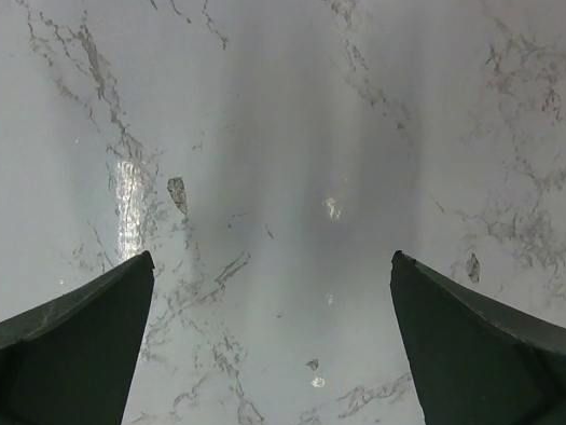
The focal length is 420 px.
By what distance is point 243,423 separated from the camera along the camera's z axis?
194 millimetres

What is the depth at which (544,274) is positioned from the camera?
0.180m

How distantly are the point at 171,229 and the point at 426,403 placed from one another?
0.371 feet

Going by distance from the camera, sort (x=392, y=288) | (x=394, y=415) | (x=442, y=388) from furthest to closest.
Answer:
(x=394, y=415) → (x=392, y=288) → (x=442, y=388)

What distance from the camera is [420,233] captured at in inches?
6.94

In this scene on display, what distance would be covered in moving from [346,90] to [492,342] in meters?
0.111

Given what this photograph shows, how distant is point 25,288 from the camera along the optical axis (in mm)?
180

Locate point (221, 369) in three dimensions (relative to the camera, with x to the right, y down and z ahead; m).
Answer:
(-0.027, 0.070, 0.188)

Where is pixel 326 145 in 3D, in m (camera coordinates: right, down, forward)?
(0.017, -0.027, 0.168)

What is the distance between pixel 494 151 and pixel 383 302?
0.077 metres

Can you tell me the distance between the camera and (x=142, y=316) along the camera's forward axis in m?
0.138

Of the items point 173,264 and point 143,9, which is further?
point 173,264

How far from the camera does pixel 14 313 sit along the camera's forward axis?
18.2 cm

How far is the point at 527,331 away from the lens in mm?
82

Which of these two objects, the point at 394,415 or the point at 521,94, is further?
the point at 394,415

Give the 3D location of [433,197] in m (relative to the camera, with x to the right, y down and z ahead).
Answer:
(0.062, -0.006, 0.173)

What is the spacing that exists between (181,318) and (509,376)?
13.8 centimetres

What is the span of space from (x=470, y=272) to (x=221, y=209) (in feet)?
0.356

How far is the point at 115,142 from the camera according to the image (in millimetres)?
167

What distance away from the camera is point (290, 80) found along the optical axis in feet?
0.536

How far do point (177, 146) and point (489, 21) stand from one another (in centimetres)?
13.0

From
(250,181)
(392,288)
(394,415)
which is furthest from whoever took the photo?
(394,415)

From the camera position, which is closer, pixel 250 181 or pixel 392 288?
pixel 392 288
